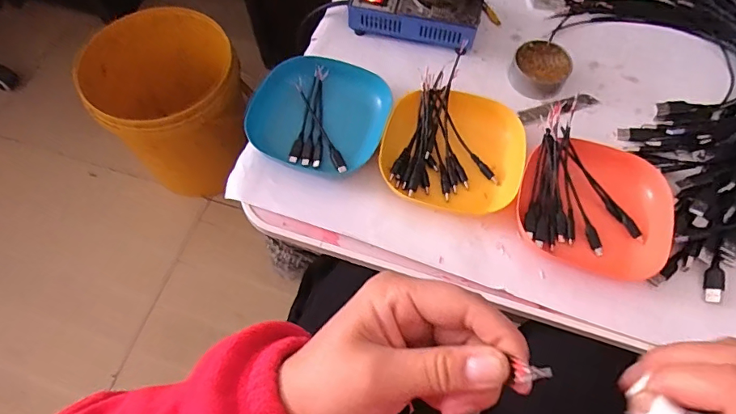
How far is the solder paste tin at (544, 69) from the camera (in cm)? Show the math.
Edge pixels: (507, 70), (572, 69)
Real size ~ 7.4 cm
Size in the image = sqrt((572 - 507)**2 + (70 - 69)**2) = 65 px
Focal length ~ 470 px
Depth = focal length * real size / size in the image = 470 * 7.4 / 65 = 53.5 cm
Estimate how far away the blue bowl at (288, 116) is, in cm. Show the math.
Edge pixels: (253, 93), (382, 136)
Real size ~ 14.6 cm
Size in the image = sqrt((382 - 253)**2 + (136 - 93)**2) = 136 px
Depth = focal length * real size / size in the image = 470 * 14.6 / 136 = 50.5 cm
